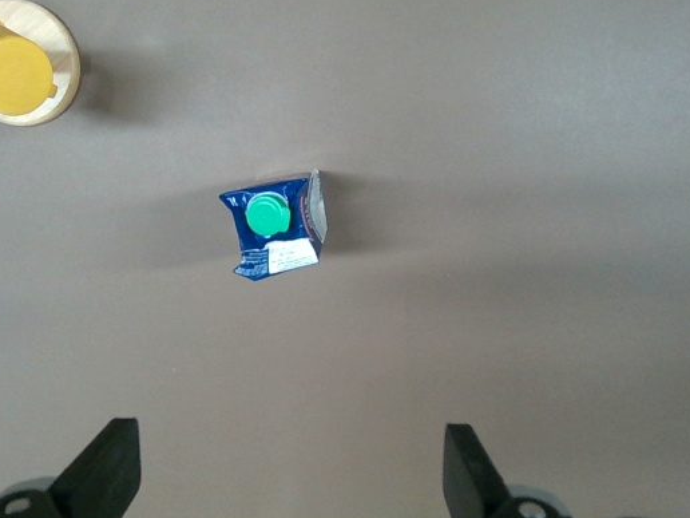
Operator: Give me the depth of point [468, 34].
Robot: 559 mm
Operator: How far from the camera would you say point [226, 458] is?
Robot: 650 mm
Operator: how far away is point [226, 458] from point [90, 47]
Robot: 509 mm
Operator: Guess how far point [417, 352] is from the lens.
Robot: 628 mm
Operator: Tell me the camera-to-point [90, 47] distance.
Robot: 549 mm
